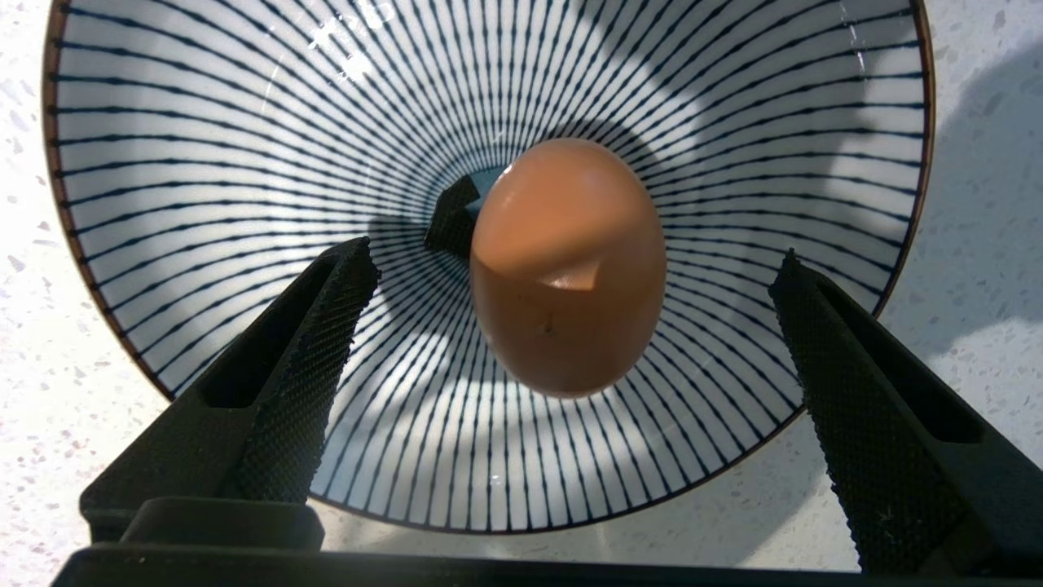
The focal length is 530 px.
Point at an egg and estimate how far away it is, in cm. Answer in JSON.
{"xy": [567, 268], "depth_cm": 10.9}
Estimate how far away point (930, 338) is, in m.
0.167
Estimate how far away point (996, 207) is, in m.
0.146
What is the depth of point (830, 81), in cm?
11.7
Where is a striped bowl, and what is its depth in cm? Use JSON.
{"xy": [244, 122], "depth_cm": 12.0}
